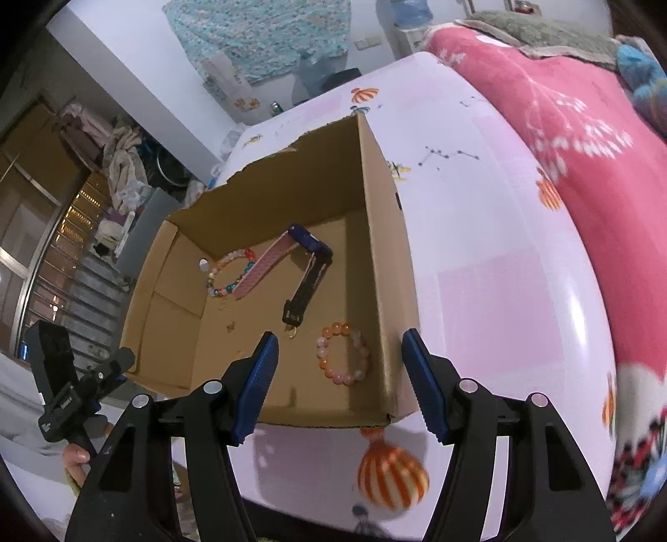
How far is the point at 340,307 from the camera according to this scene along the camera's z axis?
239mm

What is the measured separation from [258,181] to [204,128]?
1694 mm

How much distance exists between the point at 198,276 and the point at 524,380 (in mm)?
396

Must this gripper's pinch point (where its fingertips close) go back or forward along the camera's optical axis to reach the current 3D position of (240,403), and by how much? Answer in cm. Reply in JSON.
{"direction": "back", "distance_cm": 5.8}

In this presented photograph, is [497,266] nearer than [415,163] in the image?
Yes

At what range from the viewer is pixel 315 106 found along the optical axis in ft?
1.67

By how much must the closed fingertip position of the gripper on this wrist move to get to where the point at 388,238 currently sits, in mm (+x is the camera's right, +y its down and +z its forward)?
(29, -59, 28)

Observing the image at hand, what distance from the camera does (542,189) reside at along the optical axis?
7.18 inches

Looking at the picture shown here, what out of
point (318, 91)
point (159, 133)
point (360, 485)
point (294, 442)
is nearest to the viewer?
point (360, 485)

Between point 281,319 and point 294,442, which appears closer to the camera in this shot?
point 294,442

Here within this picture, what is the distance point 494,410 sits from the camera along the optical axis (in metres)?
0.06

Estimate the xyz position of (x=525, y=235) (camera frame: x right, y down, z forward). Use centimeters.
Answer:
(16.2, -3.3, 17.9)

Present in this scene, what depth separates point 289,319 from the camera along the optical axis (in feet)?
0.81

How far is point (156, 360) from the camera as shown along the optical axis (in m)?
0.24

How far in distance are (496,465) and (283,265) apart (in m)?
0.29

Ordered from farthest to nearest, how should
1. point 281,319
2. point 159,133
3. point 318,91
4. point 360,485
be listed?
point 318,91, point 159,133, point 281,319, point 360,485

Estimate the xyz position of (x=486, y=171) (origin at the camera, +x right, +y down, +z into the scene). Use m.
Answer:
(0.155, -0.109, 0.224)

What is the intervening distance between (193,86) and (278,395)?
207.3 cm

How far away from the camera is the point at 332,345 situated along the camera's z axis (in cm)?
22.6

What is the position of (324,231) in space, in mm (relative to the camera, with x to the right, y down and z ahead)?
(-18, -49, 290)

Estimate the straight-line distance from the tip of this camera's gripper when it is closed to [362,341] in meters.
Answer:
0.09

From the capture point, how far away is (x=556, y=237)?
0.16 m

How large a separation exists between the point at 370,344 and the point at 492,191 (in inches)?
7.45

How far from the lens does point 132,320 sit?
225 mm

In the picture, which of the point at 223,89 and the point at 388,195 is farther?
the point at 223,89

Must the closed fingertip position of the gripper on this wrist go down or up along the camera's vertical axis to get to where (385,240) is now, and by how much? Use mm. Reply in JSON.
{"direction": "up", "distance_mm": 56}

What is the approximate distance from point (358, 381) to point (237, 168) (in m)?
0.52
